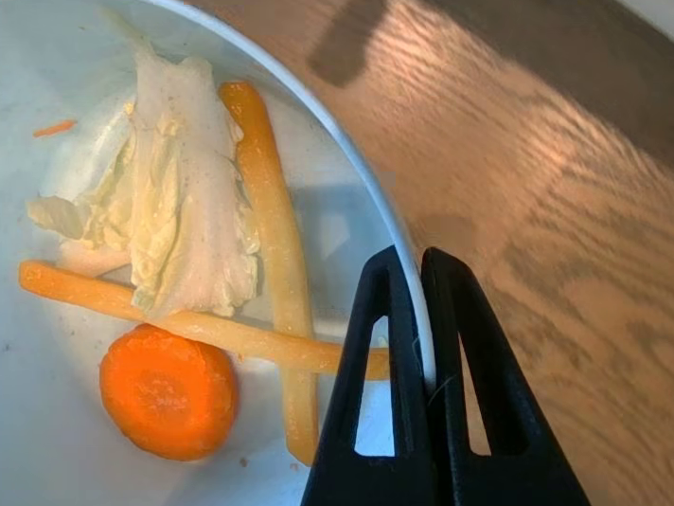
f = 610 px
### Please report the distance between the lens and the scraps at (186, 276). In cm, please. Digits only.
13.5

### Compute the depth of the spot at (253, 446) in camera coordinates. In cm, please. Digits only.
15.1

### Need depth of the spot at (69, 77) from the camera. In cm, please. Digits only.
12.8

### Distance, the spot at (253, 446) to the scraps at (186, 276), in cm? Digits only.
4.7

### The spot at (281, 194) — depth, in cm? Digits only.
13.2

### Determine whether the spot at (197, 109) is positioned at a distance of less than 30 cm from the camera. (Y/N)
Y

